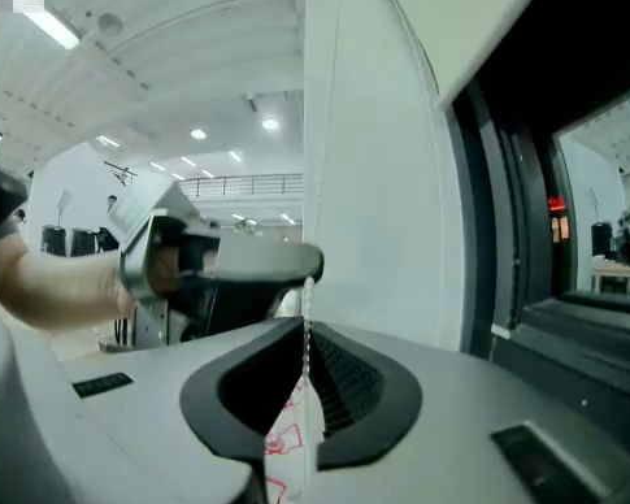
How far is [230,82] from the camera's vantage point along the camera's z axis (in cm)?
125.1

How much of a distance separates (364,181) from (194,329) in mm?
258

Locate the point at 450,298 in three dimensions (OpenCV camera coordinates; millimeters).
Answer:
(196, 72, 256)

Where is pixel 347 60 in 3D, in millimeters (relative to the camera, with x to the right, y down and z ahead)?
(61, -339, 251)

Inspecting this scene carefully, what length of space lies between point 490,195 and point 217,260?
344mm

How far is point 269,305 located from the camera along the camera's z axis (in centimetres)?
15.8

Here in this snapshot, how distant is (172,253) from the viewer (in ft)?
0.428

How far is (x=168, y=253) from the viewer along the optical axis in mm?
129

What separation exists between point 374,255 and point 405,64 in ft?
1.169

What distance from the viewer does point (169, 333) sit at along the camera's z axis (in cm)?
11.8

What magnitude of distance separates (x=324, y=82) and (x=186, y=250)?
13.04 inches

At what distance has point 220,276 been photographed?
12.1 cm

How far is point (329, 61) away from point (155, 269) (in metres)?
0.408

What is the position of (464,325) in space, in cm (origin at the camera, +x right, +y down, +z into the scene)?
(22.4, 11.7, 25.3)

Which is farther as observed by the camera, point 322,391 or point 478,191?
point 478,191

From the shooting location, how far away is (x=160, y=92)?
1.230 metres

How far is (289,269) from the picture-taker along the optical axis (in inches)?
5.25

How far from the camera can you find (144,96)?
1.224 metres

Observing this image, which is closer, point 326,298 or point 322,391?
point 322,391

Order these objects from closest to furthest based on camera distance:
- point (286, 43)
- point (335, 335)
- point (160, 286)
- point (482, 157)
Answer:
point (335, 335) < point (160, 286) < point (482, 157) < point (286, 43)

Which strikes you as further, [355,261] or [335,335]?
[355,261]

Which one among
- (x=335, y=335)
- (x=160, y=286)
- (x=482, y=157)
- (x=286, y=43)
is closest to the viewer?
(x=335, y=335)

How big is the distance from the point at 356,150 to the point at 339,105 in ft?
0.275
